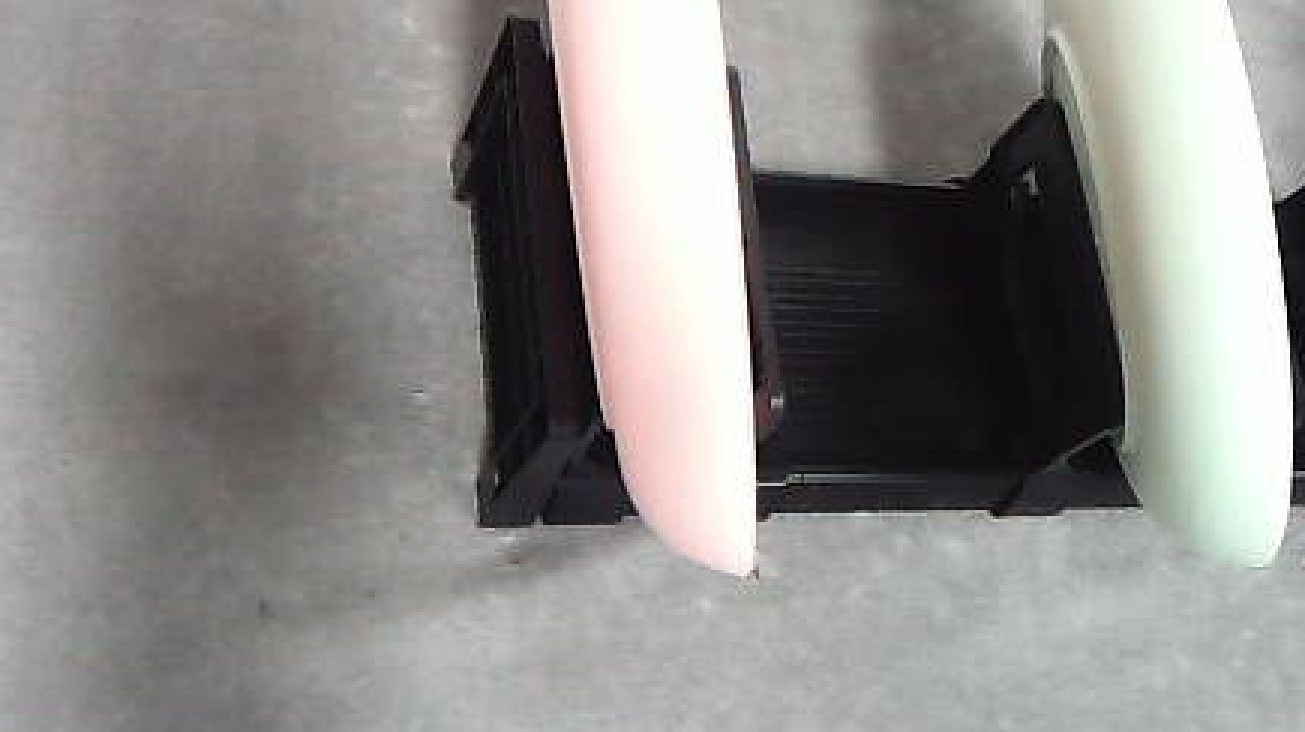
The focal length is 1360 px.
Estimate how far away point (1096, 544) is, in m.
0.462
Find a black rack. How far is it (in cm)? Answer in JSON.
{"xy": [883, 325], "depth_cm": 45.4}
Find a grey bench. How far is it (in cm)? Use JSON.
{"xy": [70, 295], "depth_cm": 37.7}
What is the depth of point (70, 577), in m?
0.354
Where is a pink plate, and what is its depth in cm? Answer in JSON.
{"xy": [658, 148], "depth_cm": 25.2}
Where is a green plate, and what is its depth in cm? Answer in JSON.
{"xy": [1168, 202], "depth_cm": 31.0}
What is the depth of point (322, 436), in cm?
38.8
